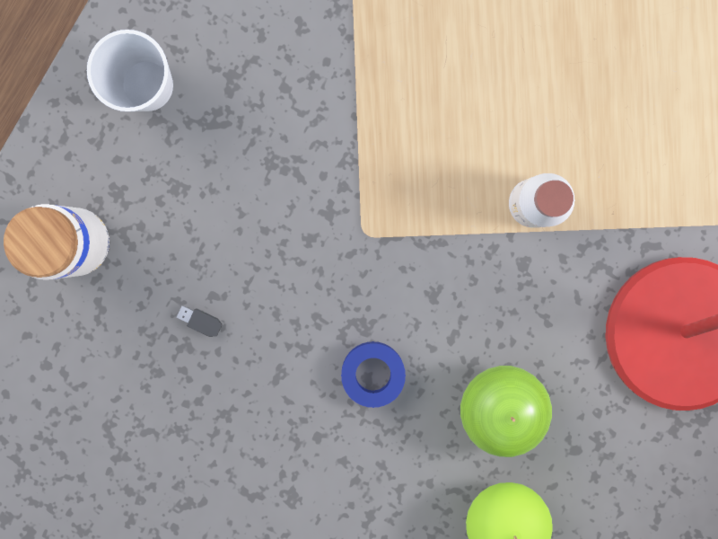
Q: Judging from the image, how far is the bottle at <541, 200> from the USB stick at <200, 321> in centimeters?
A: 32.6
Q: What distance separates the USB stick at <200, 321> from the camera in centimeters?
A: 94.7
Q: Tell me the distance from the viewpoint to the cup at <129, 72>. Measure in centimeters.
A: 94.6
